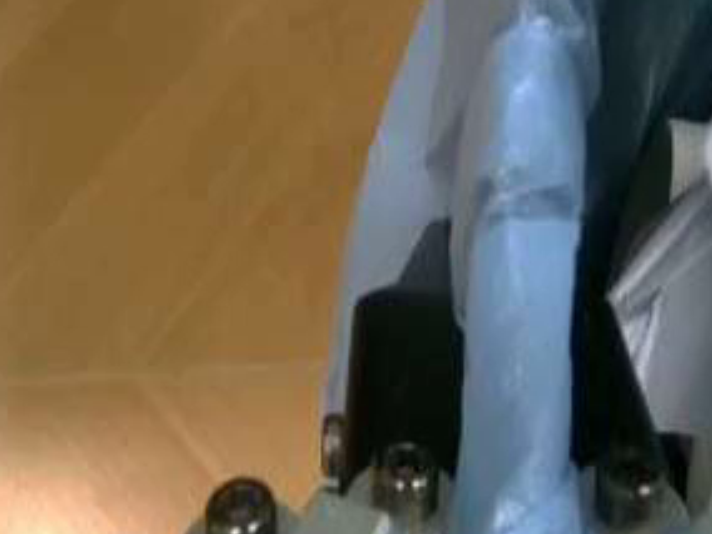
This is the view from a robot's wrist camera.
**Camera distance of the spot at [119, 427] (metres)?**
0.804 m.

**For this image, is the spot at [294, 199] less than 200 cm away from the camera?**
Yes.

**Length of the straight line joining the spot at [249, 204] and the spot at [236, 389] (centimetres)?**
14.9 cm.

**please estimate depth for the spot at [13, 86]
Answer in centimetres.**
86.3 cm.

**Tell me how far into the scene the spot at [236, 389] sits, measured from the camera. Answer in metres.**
0.827 m.

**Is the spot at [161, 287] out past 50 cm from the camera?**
Yes.

